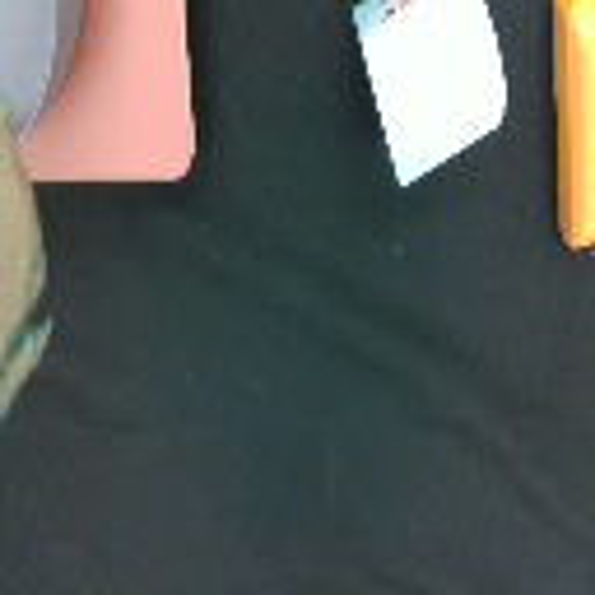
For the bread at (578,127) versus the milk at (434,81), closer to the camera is the milk.
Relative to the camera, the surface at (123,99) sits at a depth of 28 cm.
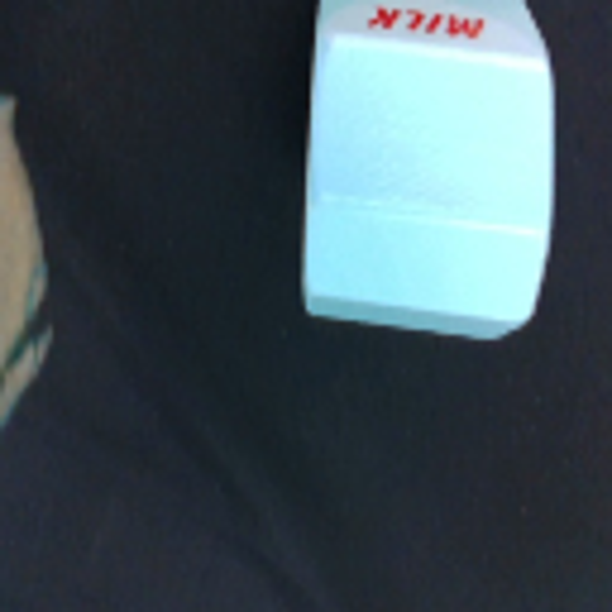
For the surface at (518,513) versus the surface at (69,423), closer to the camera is the surface at (69,423).
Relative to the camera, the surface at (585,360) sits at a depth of 22 cm.
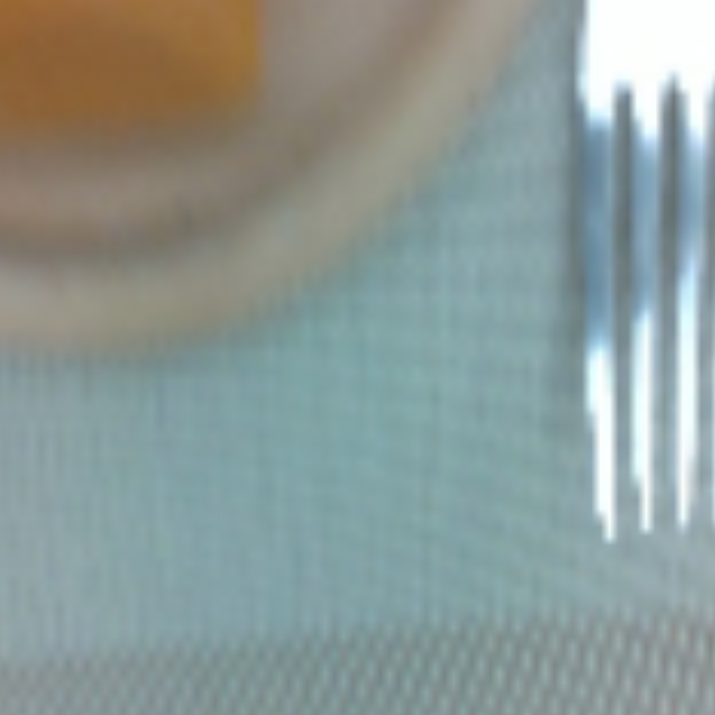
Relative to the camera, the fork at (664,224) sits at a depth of 16 cm.
